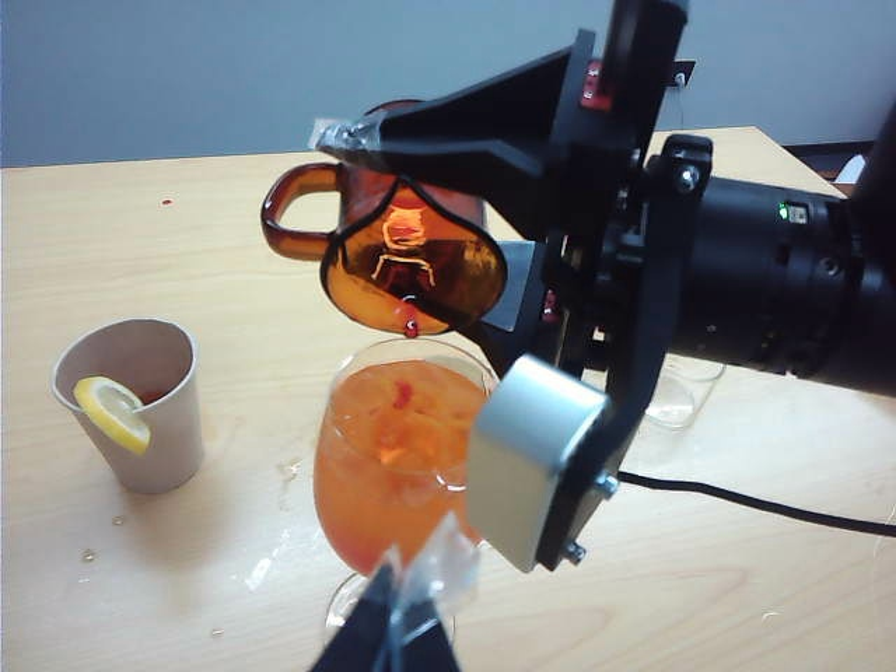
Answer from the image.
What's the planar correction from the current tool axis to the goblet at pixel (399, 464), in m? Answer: Move the gripper 0.013 m to the left and 0.067 m down.
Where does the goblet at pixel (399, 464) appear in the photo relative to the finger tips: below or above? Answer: The goblet at pixel (399, 464) appears above the finger tips in the photo.
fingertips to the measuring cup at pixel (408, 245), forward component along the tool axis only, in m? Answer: 0.133 m or so.
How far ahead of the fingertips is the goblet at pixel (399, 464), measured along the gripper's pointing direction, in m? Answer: About 0.108 m.
